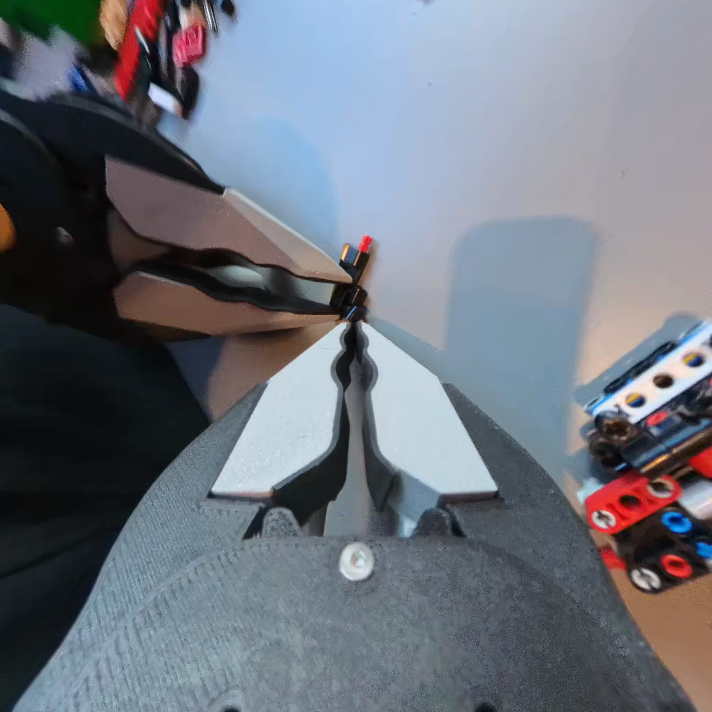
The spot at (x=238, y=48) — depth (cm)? 19.0 cm
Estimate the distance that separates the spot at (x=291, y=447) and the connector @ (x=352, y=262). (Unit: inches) 4.0 in
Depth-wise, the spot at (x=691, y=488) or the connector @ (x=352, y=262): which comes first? the spot at (x=691, y=488)
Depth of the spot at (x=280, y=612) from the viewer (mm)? 44 mm
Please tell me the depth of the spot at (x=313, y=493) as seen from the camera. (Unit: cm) 6.9 cm
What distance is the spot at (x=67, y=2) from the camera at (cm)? 27.2 cm
